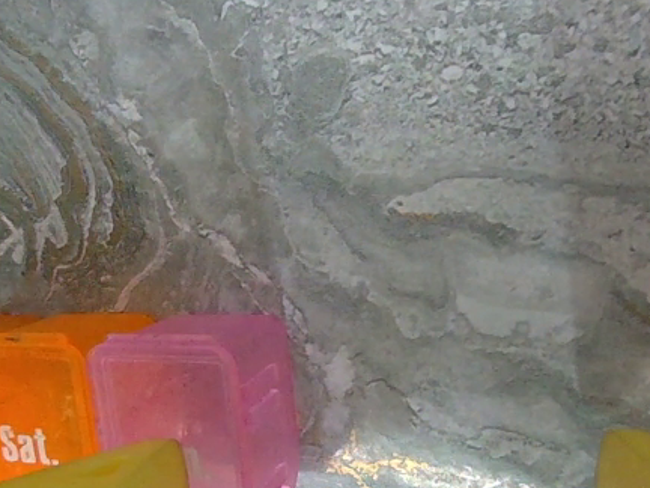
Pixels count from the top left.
(1) Operator question: is the orange cap at (x=24, y=389) on the right of the gripper? True or false?
Solution: false
(2) How far ahead of your fingertips is the orange cap at (x=24, y=389), counting only the way the gripper faces? Give it in inches.
Solution: 0.4
